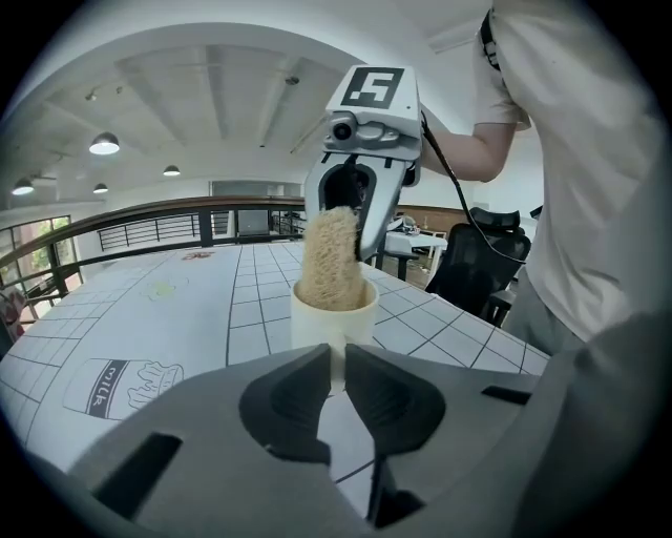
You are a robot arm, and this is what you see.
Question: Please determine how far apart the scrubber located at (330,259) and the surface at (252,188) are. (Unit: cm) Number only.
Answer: 693.1

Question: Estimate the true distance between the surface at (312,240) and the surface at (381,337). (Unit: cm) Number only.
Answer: 17.8

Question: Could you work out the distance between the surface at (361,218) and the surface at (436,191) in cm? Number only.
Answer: 545.2

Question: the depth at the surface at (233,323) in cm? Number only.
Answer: 21.3

